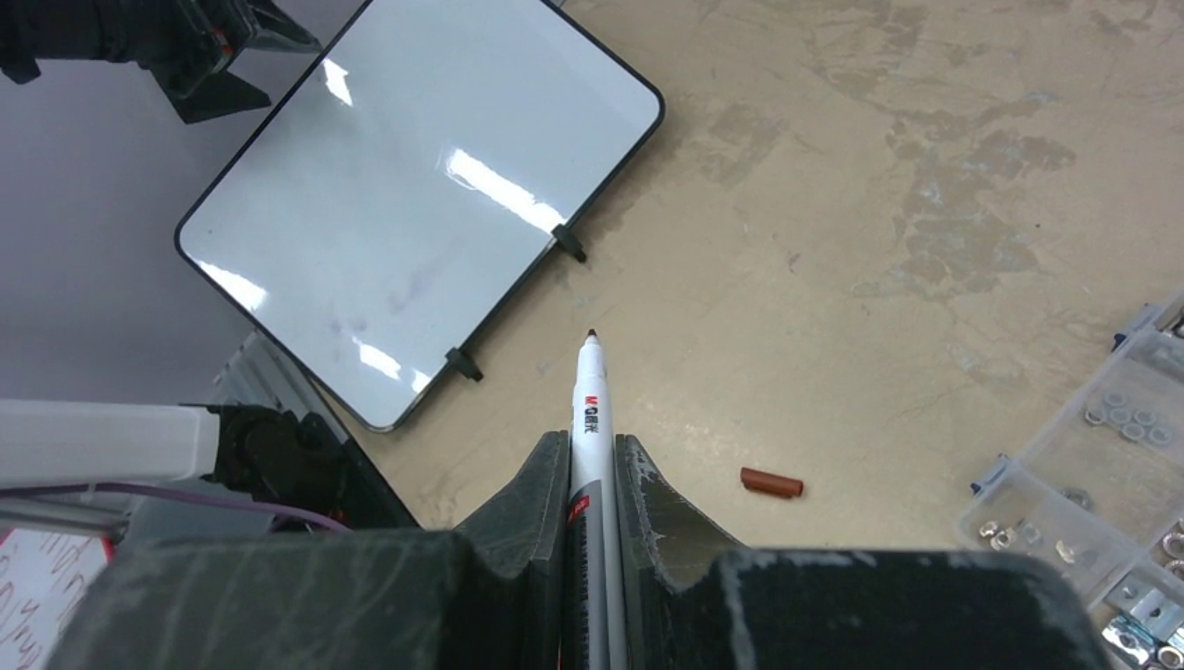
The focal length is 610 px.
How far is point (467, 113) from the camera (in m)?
0.569
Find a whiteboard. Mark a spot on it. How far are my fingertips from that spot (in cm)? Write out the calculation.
Where the fingertips would meet: pixel (595, 451), depth ≈ 14.8 cm
Whiteboard: pixel (467, 117), depth ≈ 56.9 cm
Forward = object depth − fingertip depth = 56.9 − 14.8 = 42.1 cm
Right of the fingertips ≈ -12.7 cm
Down from the fingertips ≈ -23.9 cm
Straight-line distance = √(forward² + right² + down²) = √(42.1² + (-12.7)² + (-23.9)²) = 50.0 cm
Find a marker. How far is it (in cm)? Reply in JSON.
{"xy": [594, 613], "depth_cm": 9.4}
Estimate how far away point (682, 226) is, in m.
0.539
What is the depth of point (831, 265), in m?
0.460
